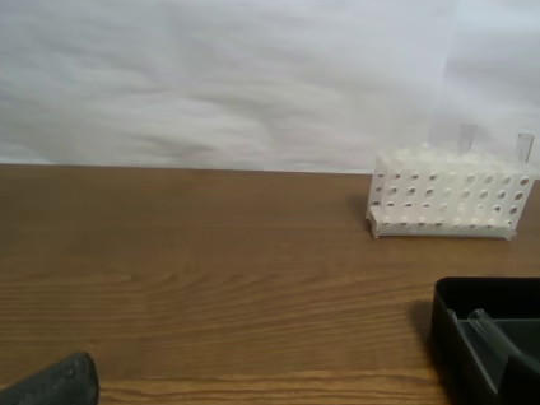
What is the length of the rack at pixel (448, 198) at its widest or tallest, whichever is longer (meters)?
0.185 meters
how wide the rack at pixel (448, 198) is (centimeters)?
10.0 centimeters
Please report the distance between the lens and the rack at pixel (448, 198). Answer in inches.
18.7 inches
